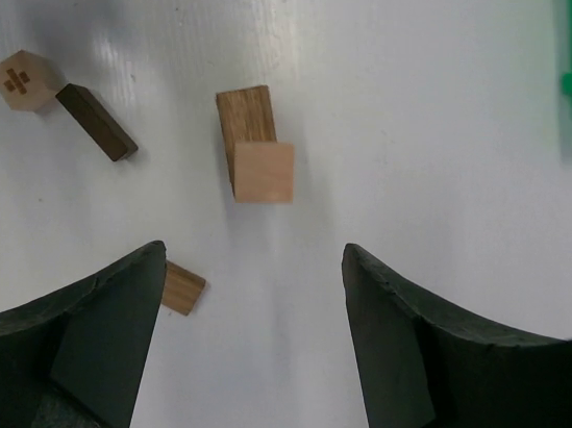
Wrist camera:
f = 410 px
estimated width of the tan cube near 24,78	37 millimetres
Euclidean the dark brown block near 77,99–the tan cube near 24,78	37 millimetres
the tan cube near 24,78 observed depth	273 millimetres
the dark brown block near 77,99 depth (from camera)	277 millimetres
